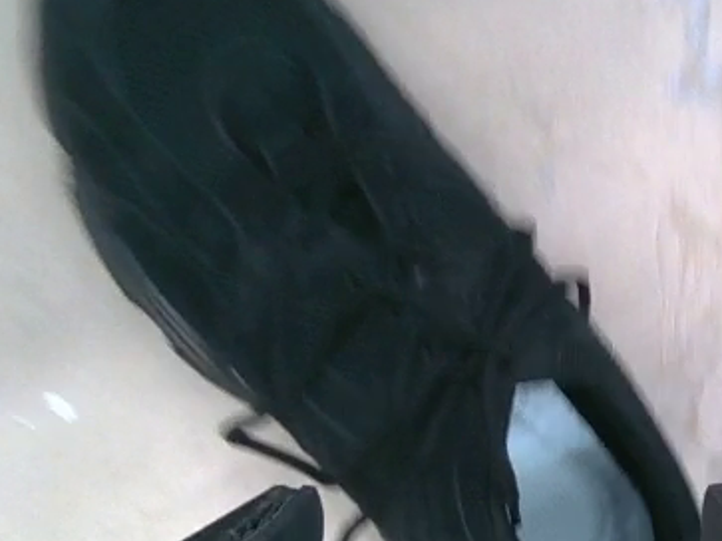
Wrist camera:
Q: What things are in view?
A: Black fabric item with straps, pale surface, light blue patch, dark gripper tips
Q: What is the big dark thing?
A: A black fabric item, possibly a bag
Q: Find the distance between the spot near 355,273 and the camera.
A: 23.2 centimeters
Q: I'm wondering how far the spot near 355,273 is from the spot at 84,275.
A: 10.5 centimeters
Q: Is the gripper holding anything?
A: Nothing clearly visible between its fingers
